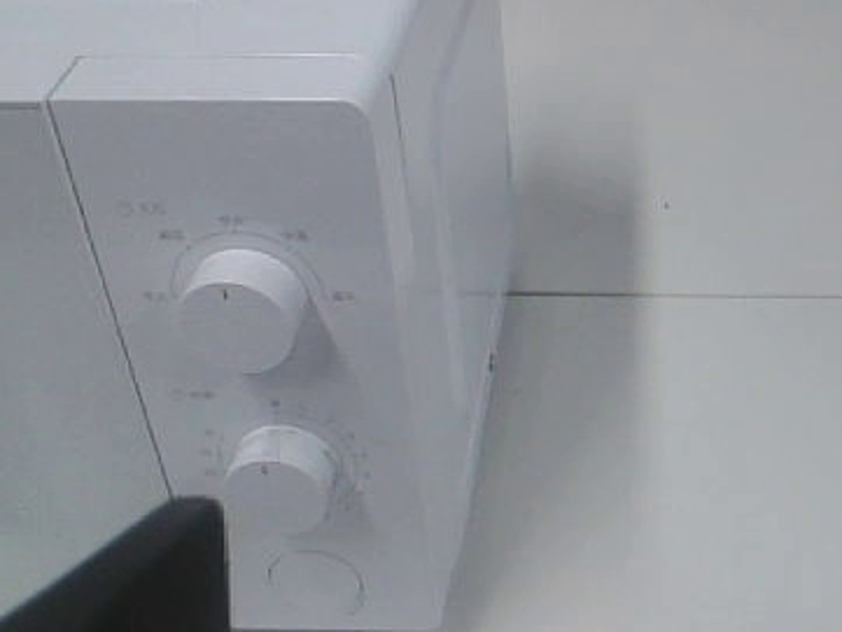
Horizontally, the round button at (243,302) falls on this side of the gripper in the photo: left
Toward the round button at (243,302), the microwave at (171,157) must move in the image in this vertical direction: down.
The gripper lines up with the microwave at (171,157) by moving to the left.
